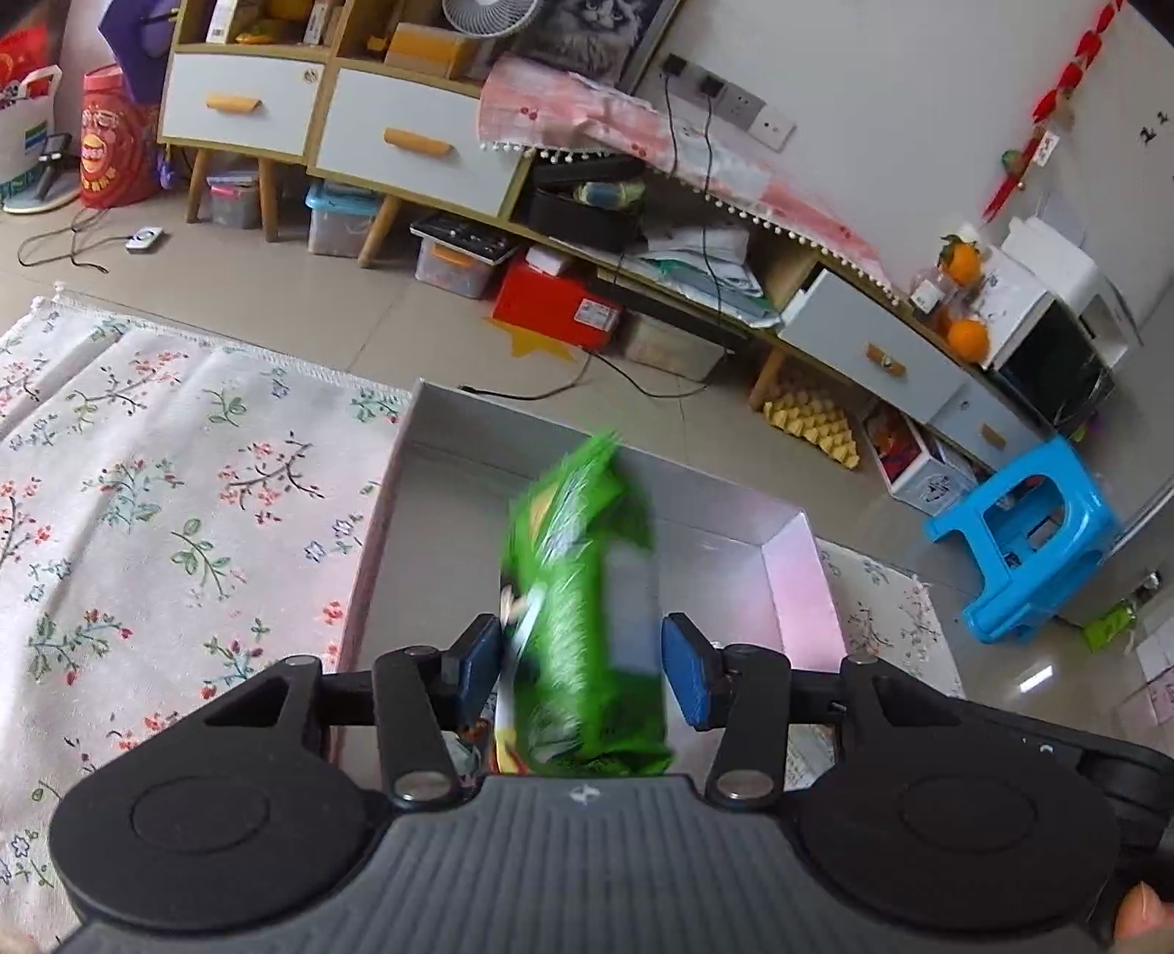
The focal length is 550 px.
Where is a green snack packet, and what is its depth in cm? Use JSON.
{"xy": [580, 610], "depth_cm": 12.7}
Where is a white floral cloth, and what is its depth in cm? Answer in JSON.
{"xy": [169, 514], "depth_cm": 19.5}
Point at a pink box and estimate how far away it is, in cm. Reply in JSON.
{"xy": [800, 580], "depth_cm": 31.0}
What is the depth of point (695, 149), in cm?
76.0
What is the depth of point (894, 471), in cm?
122.0
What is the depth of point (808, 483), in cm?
105.6
